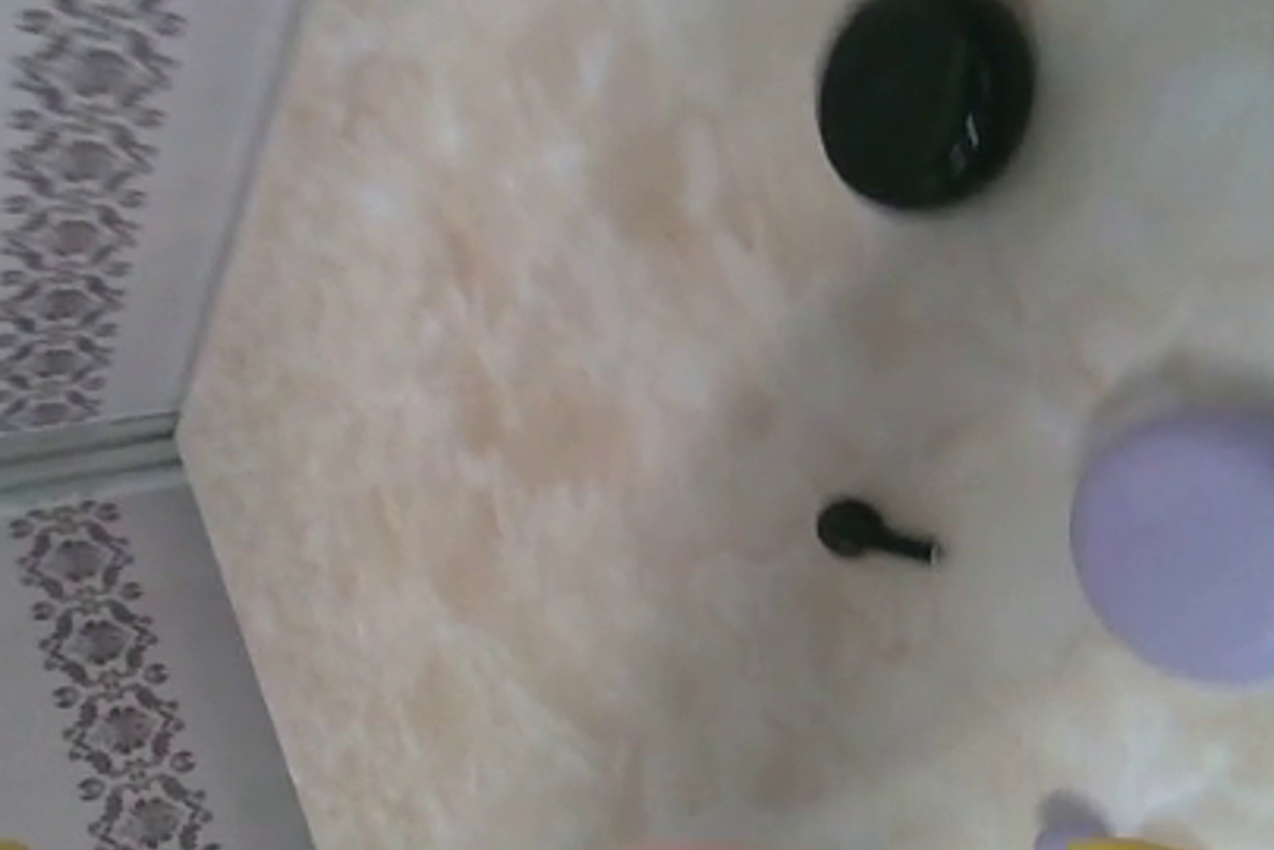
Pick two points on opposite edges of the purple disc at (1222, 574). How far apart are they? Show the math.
True size: about 4.7 cm
Opposite edges: (1222, 410), (1222, 681)
Size in pixels = 681 - 410 = 271 px
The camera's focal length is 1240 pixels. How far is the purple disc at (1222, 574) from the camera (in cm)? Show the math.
Distance from the camera = focal length * true size / size in pixels = 1240 * 4.7 / 271 = 21.5 cm
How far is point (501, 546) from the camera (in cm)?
46.1
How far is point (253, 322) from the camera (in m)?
0.647
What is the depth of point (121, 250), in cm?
68.4
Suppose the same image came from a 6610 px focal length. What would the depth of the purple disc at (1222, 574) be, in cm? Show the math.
Distance from the camera = focal length * true size / size in pixels = 6610 * 4.7 / 271 = 114.6 cm
